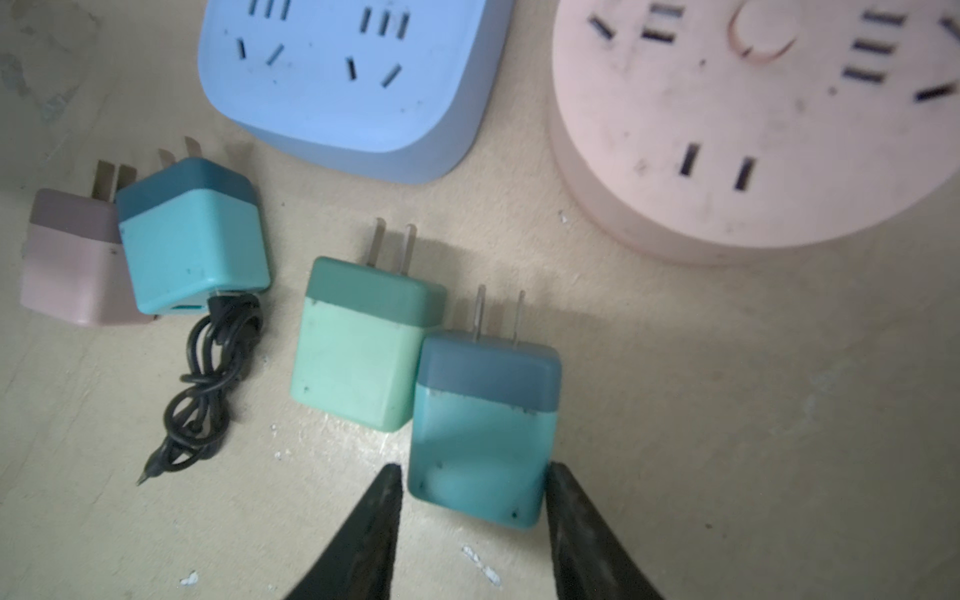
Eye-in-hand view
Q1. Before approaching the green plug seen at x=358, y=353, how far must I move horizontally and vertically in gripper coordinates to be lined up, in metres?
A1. Left 0.034 m, up 0.027 m

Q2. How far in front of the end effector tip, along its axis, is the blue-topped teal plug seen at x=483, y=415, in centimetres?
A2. 0.8 cm

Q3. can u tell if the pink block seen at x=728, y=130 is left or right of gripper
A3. Right

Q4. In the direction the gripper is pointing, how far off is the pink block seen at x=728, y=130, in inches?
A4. 1.1 in

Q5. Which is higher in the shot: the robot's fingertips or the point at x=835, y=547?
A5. The robot's fingertips

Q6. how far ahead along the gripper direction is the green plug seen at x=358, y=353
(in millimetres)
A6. 23 mm

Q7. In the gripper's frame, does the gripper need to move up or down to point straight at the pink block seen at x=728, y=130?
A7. Up

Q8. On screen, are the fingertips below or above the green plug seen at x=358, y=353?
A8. Below

